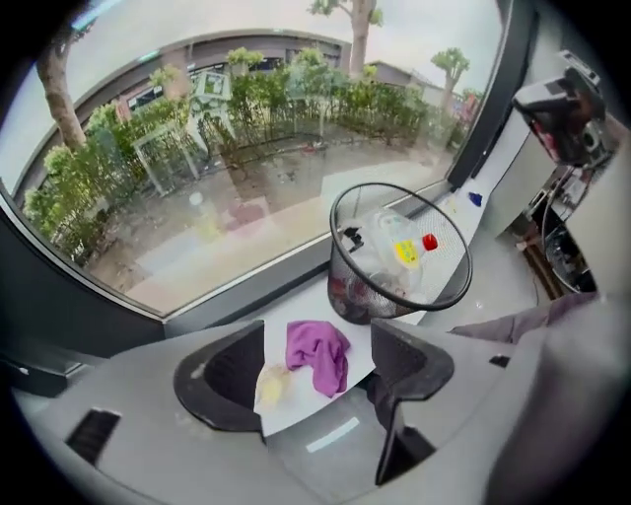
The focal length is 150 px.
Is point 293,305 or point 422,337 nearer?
point 422,337

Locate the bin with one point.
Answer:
(394,259)

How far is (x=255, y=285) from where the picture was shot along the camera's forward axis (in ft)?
1.09

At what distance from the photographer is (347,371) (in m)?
0.28

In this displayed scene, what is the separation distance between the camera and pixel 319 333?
0.31 metres

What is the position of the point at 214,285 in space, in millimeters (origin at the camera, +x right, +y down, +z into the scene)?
(-265, 90, 329)

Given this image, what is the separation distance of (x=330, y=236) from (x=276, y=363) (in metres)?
0.35

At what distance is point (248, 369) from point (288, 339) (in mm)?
286

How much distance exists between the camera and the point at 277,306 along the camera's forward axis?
1.168ft

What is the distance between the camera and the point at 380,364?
0.07 meters

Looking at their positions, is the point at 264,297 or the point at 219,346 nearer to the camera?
the point at 219,346

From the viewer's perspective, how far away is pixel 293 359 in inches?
11.27

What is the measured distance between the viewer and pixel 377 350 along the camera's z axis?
0.251 ft

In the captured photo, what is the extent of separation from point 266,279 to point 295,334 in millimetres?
146

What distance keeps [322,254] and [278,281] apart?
0.13 metres

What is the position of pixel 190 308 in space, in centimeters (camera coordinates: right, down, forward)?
(-31.3, 14.3, 28.6)

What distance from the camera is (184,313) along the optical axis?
27.3 centimetres

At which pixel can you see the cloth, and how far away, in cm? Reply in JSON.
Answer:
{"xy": [318, 354], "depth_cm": 28.8}
